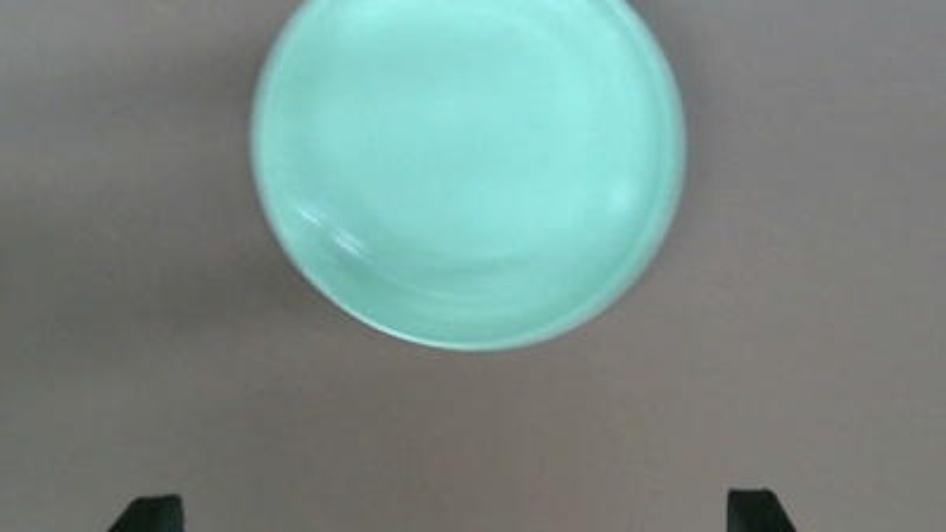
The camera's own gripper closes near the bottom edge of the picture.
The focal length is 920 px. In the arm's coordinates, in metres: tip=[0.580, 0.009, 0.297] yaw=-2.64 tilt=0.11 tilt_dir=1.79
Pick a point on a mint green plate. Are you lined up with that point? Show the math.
Mint green plate: at (469, 143)
Spot straight below the gripper: (507, 160)
Offset right in the picture: about -0.019 m
Offset up in the picture: about 0.009 m
Picture right, in the arm's axes = (cos(yaw), sin(yaw)) = (cos(-2.64), sin(-2.64)) = (-0.877, -0.481)
Picture up, in the arm's axes = (-sin(yaw), cos(yaw)) = (0.481, -0.877)
Move = offset right * picture right + offset up * picture up = -0.019 * (-0.877, -0.481) + 0.009 * (0.481, -0.877) = (0.021, 0.001) m
Target = tip + move = (0.580, 0.009) + (0.021, 0.001) = (0.601, 0.010) m
Length of the move = sqrt(0.021^2 + 0.001^2) = 0.021 m
Lined up (within 0.02 m)? 0.021 >= 0.02, so no
